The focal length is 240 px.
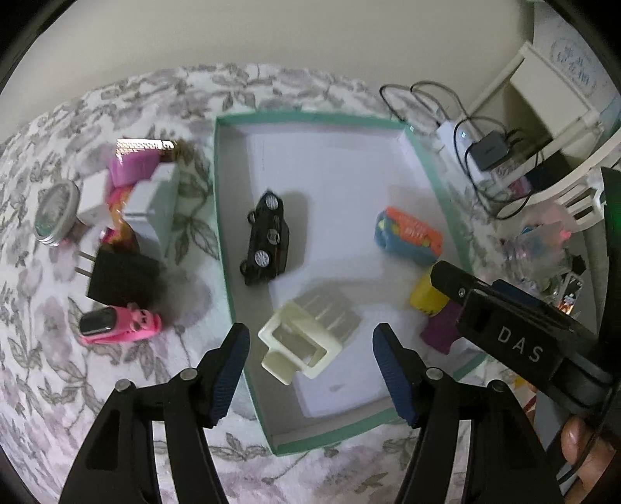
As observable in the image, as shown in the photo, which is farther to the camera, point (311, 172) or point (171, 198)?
point (311, 172)

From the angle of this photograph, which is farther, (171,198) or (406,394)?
(171,198)

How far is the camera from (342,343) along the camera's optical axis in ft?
0.610

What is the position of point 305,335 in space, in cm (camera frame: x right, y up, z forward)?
(-0.3, -4.5, 15.3)

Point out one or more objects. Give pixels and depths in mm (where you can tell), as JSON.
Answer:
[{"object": "cream plastic holder", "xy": [299, 345], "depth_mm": 153}, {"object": "pink toy", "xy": [120, 326], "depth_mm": 113}, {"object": "orange-and-blue toy knife", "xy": [408, 237], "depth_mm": 203}, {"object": "round tin", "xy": [56, 217]}, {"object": "black plug adapter", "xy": [120, 279], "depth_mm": 122}, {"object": "purple-and-yellow toy", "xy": [431, 310], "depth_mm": 180}]

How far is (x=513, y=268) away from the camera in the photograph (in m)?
0.281

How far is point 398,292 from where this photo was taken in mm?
210

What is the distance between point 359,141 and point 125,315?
0.932 ft

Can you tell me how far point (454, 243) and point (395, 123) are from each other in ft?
0.530

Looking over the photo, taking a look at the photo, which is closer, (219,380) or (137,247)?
(219,380)

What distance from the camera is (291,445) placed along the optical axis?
0.138 meters

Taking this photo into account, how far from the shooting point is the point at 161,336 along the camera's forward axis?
155mm

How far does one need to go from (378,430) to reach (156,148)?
327 mm

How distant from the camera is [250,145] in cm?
21.5

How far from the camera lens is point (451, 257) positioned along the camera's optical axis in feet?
0.764

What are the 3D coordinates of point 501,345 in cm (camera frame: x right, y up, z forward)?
(7.5, -3.1, 6.7)

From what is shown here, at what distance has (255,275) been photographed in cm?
15.6

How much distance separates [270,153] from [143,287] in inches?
6.69
